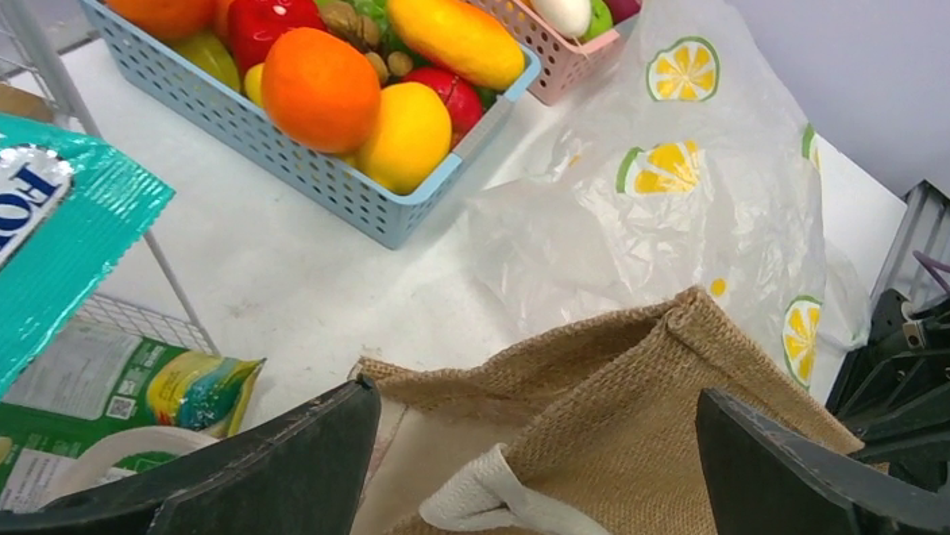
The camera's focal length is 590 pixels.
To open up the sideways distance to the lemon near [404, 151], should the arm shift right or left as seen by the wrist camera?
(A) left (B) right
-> B
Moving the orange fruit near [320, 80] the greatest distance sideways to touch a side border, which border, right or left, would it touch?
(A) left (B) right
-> B
